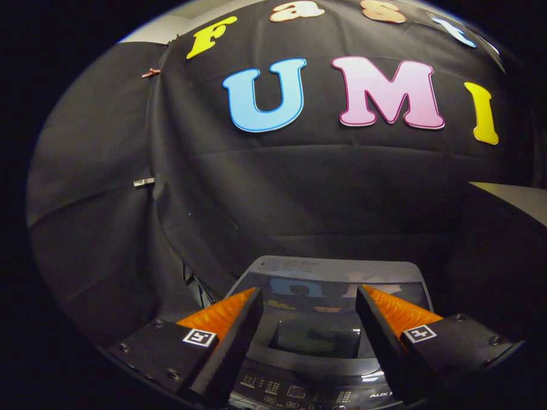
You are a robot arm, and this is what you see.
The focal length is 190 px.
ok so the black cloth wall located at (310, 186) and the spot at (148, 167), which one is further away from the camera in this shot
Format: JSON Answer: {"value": "spot at (148, 167)"}
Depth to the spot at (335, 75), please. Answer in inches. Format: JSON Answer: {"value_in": 12.6}
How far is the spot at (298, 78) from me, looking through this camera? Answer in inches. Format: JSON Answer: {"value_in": 13.6}
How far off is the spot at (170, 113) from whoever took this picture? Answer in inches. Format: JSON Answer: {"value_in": 19.0}
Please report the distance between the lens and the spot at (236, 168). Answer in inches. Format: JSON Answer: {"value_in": 18.3}
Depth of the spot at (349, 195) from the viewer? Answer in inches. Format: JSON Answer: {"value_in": 15.9}
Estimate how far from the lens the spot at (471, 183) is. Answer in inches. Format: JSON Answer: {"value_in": 10.9}
